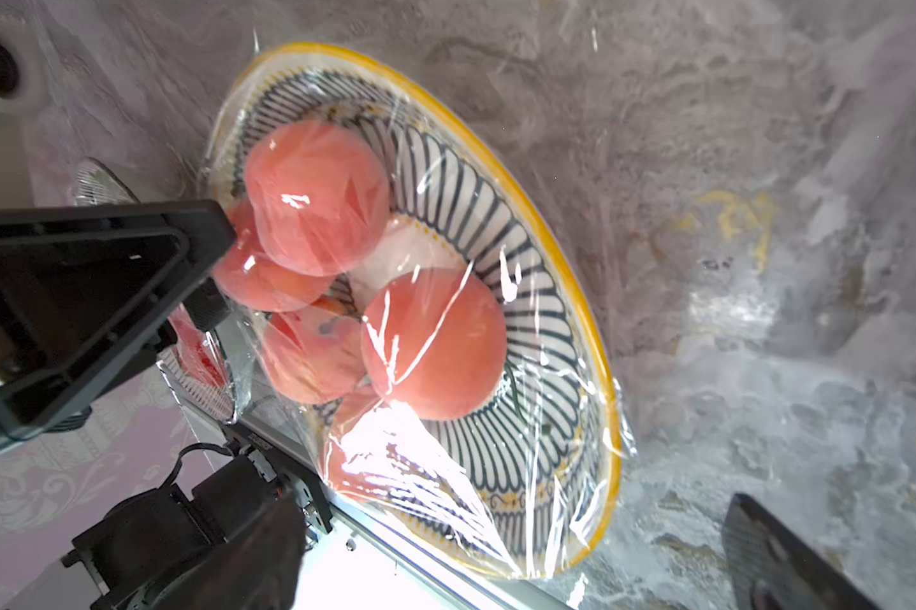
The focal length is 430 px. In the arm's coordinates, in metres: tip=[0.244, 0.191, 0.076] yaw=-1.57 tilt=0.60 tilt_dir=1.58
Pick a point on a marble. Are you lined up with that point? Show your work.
Marble: pixel (756, 100)
Going straight down, the gripper lands at: (622, 358)
Error right in the picture ≈ 0.022 m
Error up in the picture ≈ 0.077 m
Picture right, in the arm's axes = (cos(yaw), sin(yaw)) = (cos(-1.57), sin(-1.57)) = (0.001, -1.000)
Picture up, in the arm's axes = (-sin(yaw), cos(yaw)) = (1.000, 0.001)
Move = error right × picture right + error up × picture up = 0.022 × (0.001, -1.000) + 0.077 × (1.000, 0.001) = (0.077, -0.022) m
New position = tip + move = (0.244, 0.191) + (0.077, -0.022) = (0.321, 0.169) m
Distance to move = √(0.077² + (-0.022)²) = 0.080 m
Lined up (within 0.02 m)? 0.080 ≥ 0.02, so no
